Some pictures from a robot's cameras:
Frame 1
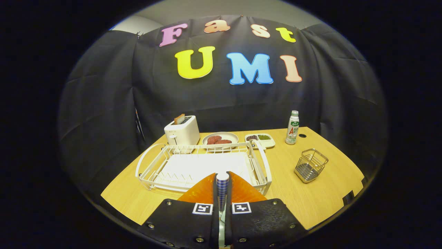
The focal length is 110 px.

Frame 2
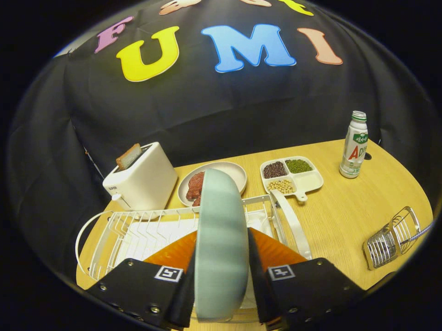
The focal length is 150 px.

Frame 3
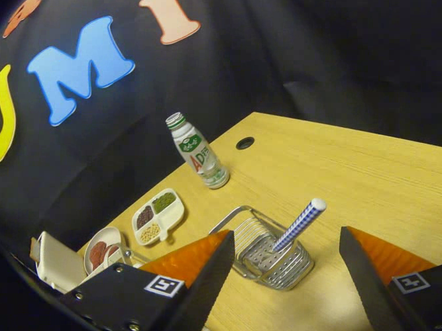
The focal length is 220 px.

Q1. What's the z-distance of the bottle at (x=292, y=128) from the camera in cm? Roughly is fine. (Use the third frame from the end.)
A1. 49cm

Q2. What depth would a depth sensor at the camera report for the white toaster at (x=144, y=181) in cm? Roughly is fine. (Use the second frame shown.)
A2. 33cm

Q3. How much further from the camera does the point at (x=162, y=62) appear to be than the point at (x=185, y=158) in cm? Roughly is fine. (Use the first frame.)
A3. 18cm

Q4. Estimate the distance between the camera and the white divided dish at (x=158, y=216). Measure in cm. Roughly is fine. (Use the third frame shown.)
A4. 48cm

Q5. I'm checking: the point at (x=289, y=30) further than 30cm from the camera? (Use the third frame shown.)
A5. yes

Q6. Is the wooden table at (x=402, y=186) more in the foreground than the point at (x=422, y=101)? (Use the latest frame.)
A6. yes

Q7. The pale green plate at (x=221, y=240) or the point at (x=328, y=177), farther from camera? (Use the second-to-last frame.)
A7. the point at (x=328, y=177)

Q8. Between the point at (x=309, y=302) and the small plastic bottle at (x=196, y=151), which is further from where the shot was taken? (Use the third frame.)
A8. the small plastic bottle at (x=196, y=151)

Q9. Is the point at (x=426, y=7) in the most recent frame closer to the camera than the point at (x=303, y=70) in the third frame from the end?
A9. yes

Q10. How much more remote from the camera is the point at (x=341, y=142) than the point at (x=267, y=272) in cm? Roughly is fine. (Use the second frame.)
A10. 39cm

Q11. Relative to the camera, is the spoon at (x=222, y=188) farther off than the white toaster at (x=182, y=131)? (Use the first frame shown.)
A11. no

